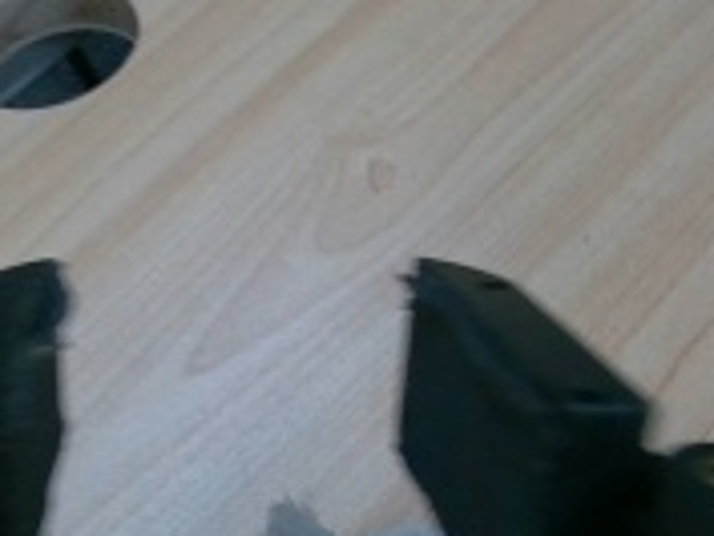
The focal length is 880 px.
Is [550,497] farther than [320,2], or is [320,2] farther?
[320,2]

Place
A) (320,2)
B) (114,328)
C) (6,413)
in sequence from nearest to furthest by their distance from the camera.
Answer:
(6,413)
(114,328)
(320,2)

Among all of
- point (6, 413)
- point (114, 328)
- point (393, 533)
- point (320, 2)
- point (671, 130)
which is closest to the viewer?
point (6, 413)

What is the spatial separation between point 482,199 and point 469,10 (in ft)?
0.197

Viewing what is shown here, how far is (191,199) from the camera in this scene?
0.196m

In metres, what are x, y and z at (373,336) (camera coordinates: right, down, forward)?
(0.003, 0.014, 0.176)

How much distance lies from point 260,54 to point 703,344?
0.394 ft

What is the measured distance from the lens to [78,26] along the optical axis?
24.1cm

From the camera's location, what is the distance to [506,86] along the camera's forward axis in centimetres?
21.6

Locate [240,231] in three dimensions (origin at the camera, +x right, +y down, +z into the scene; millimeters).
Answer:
(-26, -8, 191)

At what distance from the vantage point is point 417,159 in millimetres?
203

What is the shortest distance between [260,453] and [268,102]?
0.299 feet

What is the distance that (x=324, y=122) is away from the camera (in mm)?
210

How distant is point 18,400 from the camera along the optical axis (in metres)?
0.077

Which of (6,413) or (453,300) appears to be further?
(453,300)

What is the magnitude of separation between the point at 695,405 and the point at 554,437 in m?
0.101

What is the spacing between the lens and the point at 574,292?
18.3 cm

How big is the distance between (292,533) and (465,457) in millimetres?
69

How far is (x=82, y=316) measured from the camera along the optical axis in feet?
0.582

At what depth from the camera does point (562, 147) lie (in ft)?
0.674

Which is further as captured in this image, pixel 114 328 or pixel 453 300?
pixel 114 328

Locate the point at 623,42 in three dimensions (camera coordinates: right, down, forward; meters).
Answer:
(0.059, -0.051, 0.224)

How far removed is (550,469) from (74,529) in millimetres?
103
